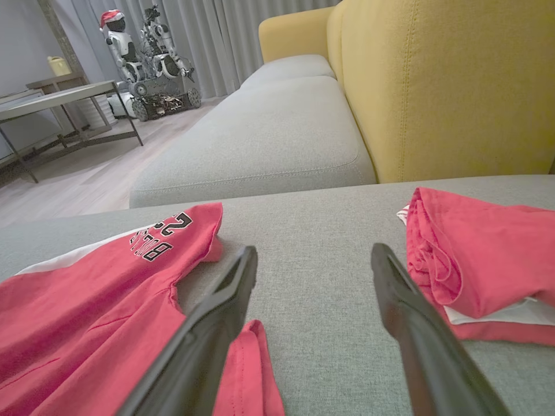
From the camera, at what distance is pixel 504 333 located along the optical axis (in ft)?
0.548

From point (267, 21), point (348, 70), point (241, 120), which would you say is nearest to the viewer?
point (241, 120)

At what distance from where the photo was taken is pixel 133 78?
332.3cm

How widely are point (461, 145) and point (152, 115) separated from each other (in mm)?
3273

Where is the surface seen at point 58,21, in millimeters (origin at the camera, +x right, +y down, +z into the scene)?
(-2097, -1790, 3006)

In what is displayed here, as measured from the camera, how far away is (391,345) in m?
0.186

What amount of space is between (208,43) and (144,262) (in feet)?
12.324

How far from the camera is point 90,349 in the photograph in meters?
0.223

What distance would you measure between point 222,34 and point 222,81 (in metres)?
0.480

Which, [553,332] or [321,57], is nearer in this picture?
[553,332]

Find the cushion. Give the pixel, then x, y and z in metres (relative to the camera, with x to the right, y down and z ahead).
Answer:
(459, 87), at (0.278, -0.186, 0.418)

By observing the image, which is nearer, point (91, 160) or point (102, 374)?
point (102, 374)

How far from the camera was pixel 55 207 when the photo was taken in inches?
63.66

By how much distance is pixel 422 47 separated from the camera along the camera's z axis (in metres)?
0.413

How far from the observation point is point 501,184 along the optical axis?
365 millimetres

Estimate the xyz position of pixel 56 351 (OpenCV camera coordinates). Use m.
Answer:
(-0.177, 0.115, 0.235)

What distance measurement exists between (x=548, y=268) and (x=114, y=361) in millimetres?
315

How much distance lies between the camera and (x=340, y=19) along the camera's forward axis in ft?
4.709
